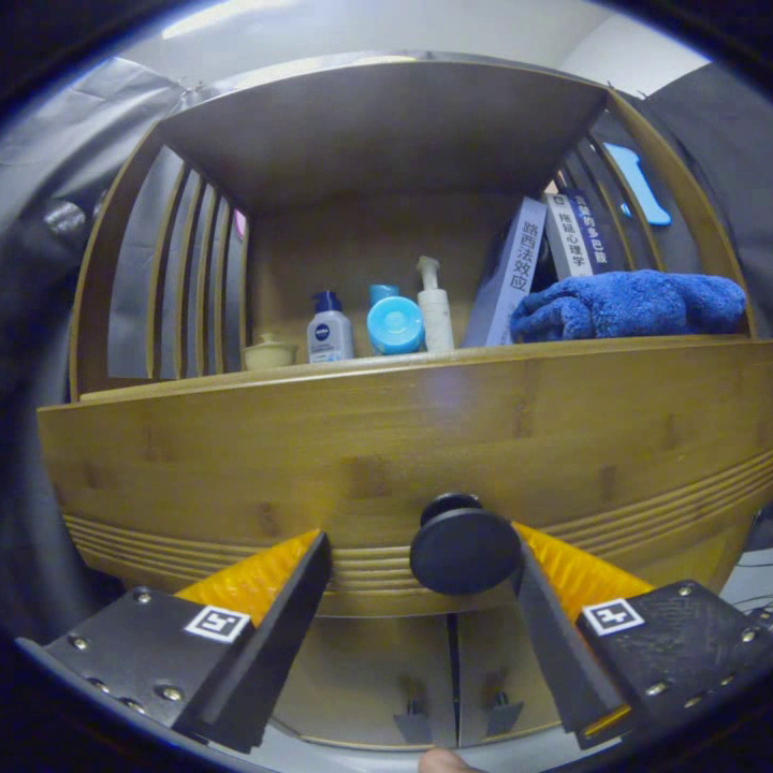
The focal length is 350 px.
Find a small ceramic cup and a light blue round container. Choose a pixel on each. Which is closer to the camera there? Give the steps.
Small ceramic cup: pixel (271, 352), depth ≈ 42.8 cm
Light blue round container: pixel (394, 324), depth ≈ 18.6 cm
Depths: 18.6 < 42.8
Closer: light blue round container
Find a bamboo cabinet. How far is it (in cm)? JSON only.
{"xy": [409, 428], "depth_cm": 16.9}
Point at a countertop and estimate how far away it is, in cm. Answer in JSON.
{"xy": [432, 358], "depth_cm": 17.5}
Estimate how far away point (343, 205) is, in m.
0.525
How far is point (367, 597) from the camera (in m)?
0.158
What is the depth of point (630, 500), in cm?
17.2
